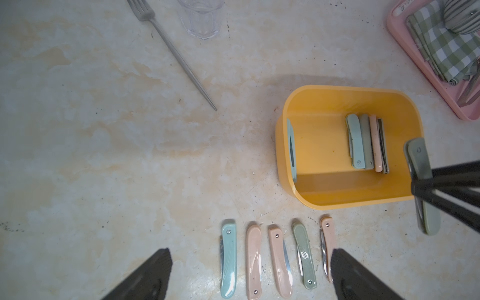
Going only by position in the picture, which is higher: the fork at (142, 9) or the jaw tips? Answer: the fork at (142, 9)
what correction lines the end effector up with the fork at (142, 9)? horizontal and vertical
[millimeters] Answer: left: 158, then up: 159
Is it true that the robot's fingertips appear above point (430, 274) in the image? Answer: yes
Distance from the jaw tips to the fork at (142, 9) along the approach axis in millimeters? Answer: 269
